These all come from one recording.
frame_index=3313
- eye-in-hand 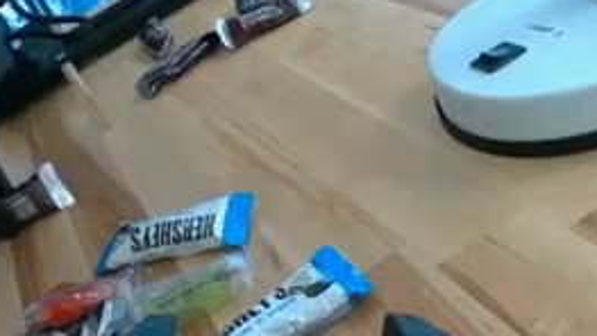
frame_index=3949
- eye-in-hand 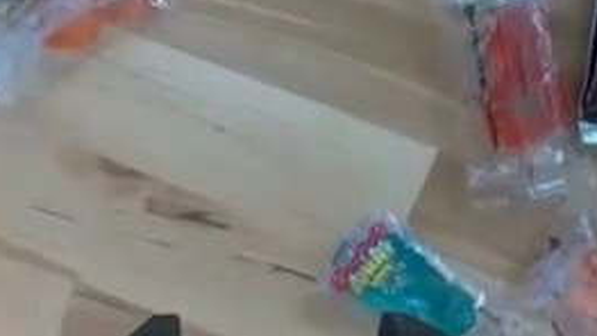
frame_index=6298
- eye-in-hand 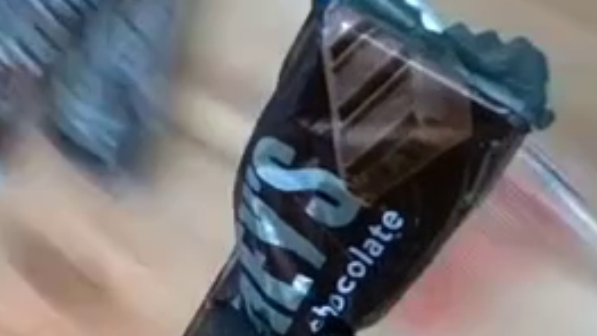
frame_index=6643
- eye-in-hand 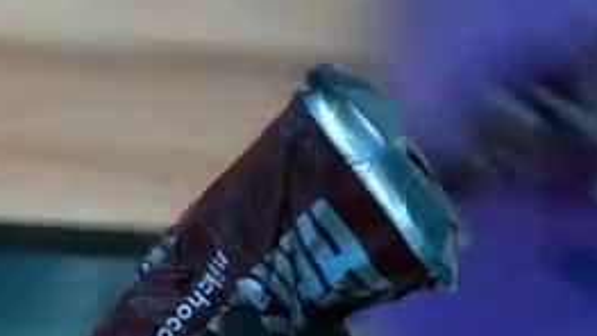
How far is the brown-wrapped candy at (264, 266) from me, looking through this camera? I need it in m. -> Around 0.100 m.
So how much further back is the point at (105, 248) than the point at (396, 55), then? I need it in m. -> Around 0.065 m.
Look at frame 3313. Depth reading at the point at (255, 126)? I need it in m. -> Around 0.467 m.
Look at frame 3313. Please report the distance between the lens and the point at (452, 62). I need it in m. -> Around 0.370 m.
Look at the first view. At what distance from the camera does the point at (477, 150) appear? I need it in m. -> Around 0.360 m.
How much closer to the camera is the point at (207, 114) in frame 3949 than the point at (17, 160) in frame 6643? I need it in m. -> 0.046 m.
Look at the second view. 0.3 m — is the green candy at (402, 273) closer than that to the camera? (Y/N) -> Y.
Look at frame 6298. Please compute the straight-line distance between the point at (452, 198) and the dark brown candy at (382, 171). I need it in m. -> Around 0.009 m.
